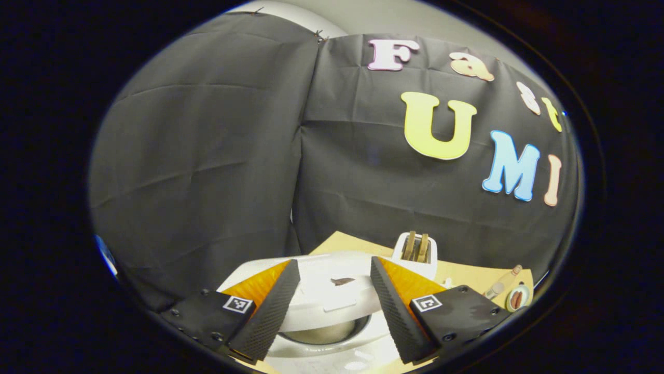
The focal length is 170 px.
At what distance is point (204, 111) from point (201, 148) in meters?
0.18

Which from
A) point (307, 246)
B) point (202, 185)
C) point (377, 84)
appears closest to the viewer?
point (202, 185)

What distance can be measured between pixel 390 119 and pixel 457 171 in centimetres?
40.9

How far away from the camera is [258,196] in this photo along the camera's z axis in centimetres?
79.9

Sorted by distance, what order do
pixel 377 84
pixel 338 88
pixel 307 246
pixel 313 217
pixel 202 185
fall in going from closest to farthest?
pixel 202 185
pixel 377 84
pixel 338 88
pixel 313 217
pixel 307 246

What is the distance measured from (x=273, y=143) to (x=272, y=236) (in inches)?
23.97

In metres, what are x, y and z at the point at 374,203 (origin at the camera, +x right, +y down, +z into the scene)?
(0.209, 0.083, 0.808)

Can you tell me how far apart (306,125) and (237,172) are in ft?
1.54

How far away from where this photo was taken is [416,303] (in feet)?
0.20

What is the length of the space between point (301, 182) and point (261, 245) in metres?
0.51

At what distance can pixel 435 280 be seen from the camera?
1.499 feet

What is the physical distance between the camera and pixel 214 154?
570 millimetres

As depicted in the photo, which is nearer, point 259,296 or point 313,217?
point 259,296

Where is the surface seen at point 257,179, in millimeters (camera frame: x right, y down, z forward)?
(-378, -53, 768)

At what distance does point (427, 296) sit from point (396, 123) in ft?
2.53

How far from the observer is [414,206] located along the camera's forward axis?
71.7 centimetres

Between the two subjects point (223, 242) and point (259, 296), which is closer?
point (259, 296)

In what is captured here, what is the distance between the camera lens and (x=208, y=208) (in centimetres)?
61.0

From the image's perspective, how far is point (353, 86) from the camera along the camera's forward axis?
71.2 centimetres

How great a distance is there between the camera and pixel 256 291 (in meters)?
0.08

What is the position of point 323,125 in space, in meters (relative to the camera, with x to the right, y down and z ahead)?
(-0.046, -0.383, 0.824)

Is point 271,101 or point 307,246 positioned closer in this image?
point 271,101

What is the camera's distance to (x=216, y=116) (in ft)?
1.67
